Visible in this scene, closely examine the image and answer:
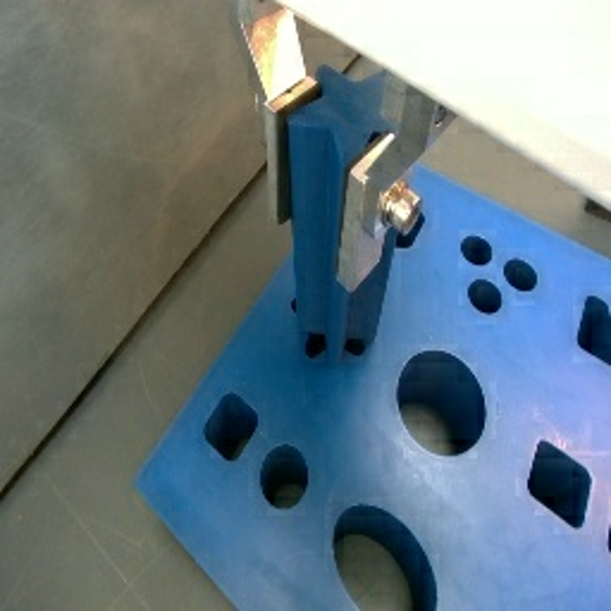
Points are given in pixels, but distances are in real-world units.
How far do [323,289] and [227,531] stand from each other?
0.301 feet

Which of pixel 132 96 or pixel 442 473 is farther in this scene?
pixel 132 96

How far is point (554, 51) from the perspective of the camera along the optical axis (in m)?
0.061

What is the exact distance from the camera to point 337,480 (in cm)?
17.3

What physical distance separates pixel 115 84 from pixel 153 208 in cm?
6.9

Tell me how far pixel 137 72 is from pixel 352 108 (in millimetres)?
212

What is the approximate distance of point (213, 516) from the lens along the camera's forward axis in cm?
16.9

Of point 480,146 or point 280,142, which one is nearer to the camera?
point 280,142

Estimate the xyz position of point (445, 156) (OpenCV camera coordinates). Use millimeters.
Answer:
(135, -105, 342)

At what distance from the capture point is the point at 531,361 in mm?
194

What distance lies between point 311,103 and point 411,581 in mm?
176

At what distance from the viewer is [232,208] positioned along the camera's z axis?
0.325 meters

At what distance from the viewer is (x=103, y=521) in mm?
217

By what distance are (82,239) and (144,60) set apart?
11.2 centimetres

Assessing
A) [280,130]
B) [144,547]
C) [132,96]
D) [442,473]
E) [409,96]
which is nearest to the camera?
[409,96]

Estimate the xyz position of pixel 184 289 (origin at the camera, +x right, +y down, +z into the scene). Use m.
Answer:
(-0.088, -0.011, 0.290)

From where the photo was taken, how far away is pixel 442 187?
0.254m

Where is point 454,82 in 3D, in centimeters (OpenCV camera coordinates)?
(3.0, -3.3, 7.1)

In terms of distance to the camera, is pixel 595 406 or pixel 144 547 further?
pixel 144 547

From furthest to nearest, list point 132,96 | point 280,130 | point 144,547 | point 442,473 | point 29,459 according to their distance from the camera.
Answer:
point 132,96
point 29,459
point 144,547
point 442,473
point 280,130

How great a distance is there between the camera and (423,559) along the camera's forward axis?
0.162 meters

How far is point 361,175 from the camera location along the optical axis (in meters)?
0.110

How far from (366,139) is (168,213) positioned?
0.201 m
